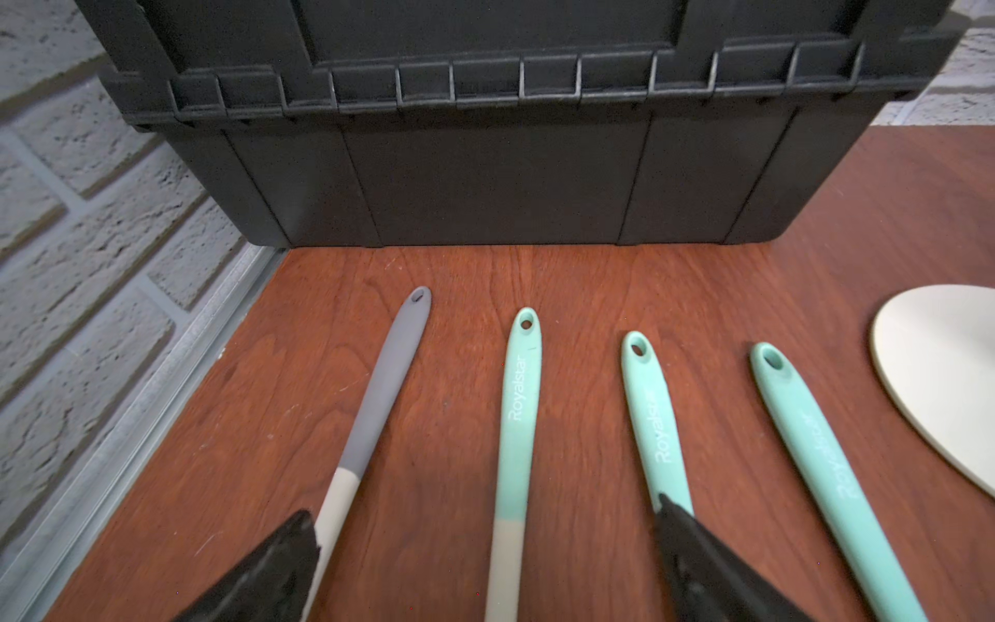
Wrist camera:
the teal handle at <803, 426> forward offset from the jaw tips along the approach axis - 0.058 m.
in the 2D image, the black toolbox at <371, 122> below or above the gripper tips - Above.
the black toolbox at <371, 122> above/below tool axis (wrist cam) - Up 0.093 m.
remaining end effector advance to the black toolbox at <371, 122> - 0.145 m.
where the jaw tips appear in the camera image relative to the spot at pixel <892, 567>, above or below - Above.
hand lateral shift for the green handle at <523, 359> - Right 0.017 m.
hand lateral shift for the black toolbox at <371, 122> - Left 0.062 m.
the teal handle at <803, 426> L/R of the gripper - Right.
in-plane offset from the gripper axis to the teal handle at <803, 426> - Right 0.142 m, down 0.023 m.
